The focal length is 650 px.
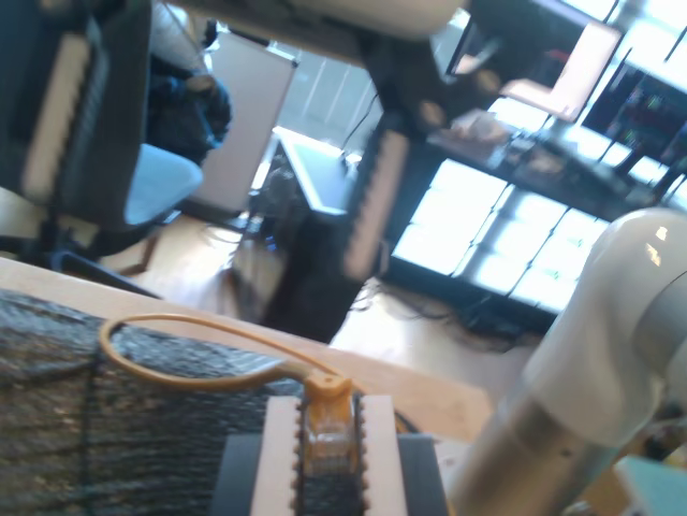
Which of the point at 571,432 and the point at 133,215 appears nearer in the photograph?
the point at 571,432

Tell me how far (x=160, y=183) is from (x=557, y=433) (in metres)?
1.148

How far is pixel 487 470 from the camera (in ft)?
1.867

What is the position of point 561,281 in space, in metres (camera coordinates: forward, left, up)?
(2.943, -0.972, -0.081)

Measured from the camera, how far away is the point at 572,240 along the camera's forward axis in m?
2.829

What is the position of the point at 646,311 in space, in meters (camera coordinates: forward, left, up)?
(0.442, -0.202, -0.032)

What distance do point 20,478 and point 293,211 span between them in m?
1.449

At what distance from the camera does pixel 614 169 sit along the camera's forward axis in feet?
7.424

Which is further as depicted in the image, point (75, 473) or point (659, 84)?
point (659, 84)

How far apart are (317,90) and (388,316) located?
1.274 meters

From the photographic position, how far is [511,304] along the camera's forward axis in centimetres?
296.4

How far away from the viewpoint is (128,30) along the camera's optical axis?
1.019 meters

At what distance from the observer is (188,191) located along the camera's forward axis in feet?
4.972

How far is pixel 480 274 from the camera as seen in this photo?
2882mm

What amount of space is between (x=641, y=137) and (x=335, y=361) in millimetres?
1869

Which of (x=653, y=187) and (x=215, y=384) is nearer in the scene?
(x=215, y=384)

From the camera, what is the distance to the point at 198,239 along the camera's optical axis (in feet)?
7.580

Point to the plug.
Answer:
(326, 425)
